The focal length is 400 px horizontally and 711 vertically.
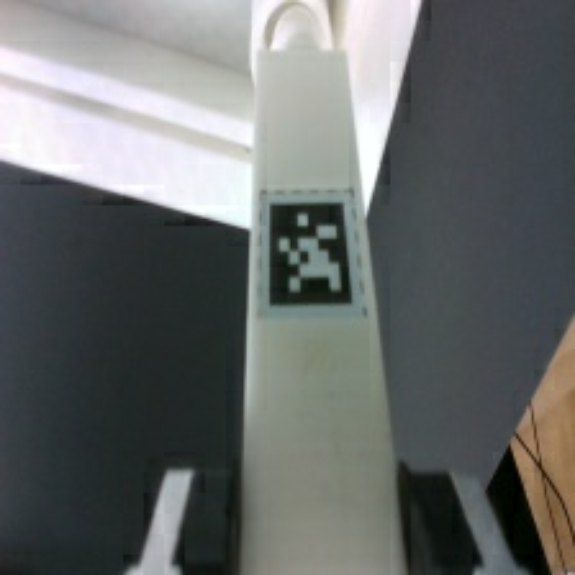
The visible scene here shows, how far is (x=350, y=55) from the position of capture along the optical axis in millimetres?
165

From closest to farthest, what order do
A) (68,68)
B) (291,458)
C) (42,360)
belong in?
(291,458) < (68,68) < (42,360)

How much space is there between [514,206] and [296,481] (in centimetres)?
20.6

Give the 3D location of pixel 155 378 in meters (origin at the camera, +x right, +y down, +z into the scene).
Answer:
(-0.089, 0.035, 0.264)

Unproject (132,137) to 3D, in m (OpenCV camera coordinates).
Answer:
(-0.065, -0.033, 0.165)

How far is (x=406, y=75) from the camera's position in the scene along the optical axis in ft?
0.650

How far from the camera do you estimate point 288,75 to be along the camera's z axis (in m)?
0.113

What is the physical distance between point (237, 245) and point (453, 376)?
16.0 centimetres

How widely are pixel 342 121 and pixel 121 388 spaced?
0.212 meters

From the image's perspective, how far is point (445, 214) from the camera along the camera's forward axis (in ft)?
0.756

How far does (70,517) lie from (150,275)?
161mm

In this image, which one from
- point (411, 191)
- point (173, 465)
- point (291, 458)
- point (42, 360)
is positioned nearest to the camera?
point (291, 458)

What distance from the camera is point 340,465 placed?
7.6 cm

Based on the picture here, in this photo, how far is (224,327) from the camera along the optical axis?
0.826 feet

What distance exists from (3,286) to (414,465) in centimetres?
28.5

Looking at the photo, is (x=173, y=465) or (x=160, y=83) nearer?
(x=160, y=83)

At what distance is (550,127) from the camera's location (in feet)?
0.703

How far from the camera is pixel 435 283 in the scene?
0.250 metres

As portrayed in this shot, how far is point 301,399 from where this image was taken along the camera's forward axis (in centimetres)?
8.0

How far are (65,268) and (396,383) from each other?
211 mm

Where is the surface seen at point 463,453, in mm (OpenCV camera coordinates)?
(134, 75, 318)
